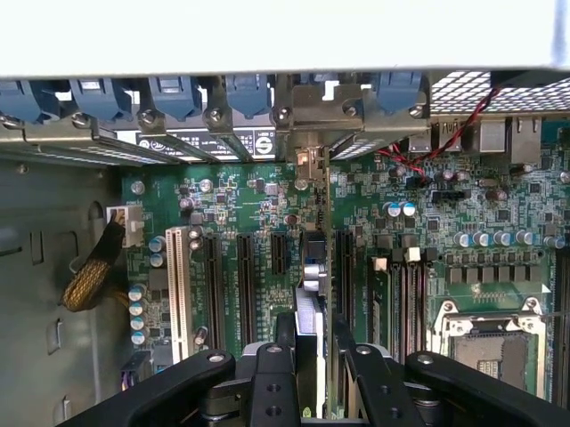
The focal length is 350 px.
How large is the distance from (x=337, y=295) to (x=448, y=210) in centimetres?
8.8

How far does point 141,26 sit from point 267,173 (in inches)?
6.08

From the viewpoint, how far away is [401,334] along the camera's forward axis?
0.735 ft

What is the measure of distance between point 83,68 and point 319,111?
2.55 inches

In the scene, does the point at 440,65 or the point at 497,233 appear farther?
the point at 497,233

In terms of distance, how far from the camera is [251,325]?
22.1cm

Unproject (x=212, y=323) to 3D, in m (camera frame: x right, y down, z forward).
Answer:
(-0.045, 0.067, 0.220)

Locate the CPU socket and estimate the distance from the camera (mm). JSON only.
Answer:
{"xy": [489, 342], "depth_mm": 225}

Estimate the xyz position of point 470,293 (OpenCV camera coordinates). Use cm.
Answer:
(12.0, 4.9, 22.5)

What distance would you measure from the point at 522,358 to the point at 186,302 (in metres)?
0.22

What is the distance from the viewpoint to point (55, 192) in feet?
0.53

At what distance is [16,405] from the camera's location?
136 mm

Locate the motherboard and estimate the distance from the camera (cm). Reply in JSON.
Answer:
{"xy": [393, 221], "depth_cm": 22.0}

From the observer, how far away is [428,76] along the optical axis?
0.326ft

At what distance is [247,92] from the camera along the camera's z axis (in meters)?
0.09

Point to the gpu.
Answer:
(313, 294)

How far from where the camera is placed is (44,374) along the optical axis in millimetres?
152

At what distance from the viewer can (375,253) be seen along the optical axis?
22.1 cm

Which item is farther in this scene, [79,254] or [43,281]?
[79,254]

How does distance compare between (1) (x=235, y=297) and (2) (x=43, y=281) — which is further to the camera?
(1) (x=235, y=297)
